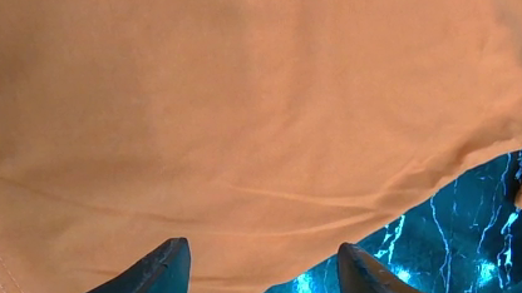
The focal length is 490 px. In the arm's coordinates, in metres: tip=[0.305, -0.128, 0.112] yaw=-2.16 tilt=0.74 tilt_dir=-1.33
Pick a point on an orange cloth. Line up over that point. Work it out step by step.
Orange cloth: at (114, 68)
Spot straight below the gripper: (153, 168)
Gap right in the picture ≈ -0.014 m
Gap up in the picture ≈ 0.047 m
Picture right, in the arm's axes = (cos(yaw), sin(yaw)) = (cos(-2.16), sin(-2.16)) = (-0.556, -0.831)
Picture up, in the arm's axes = (-sin(yaw), cos(yaw)) = (0.831, -0.556)
Move = gap right * picture right + gap up * picture up = -0.014 * (-0.556, -0.831) + 0.047 * (0.831, -0.556) = (0.047, -0.014) m
Target = tip + move = (0.305, -0.128) + (0.047, -0.014) = (0.352, -0.142) m
Length of the move = sqrt(0.047^2 + (-0.014)^2) = 0.049 m
Lined up before moving (within 0.02 m)? 0.049 >= 0.02, so no
